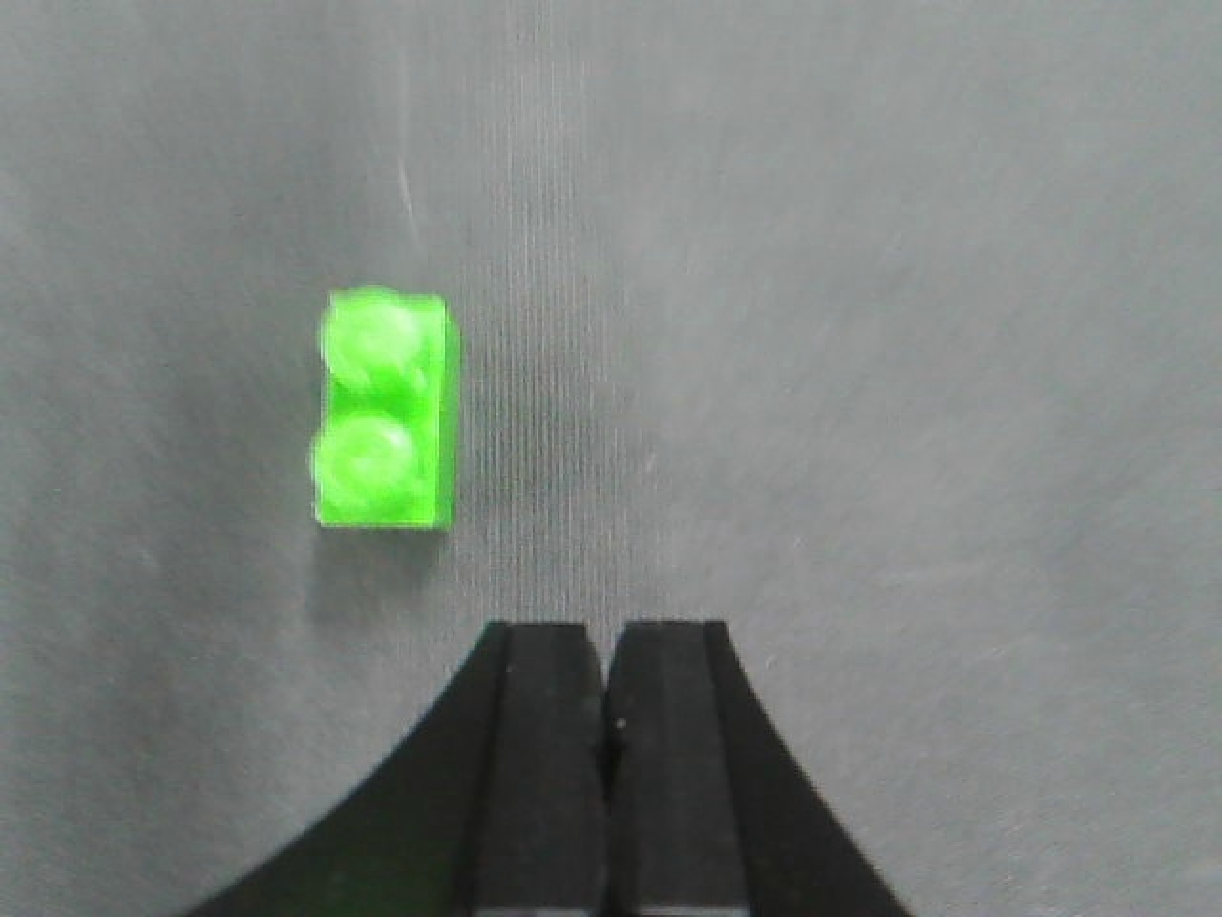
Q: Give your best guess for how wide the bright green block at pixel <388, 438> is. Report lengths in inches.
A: 1.5
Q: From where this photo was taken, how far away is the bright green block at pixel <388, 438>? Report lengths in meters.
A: 0.241
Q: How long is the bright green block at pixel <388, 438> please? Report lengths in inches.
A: 2.4
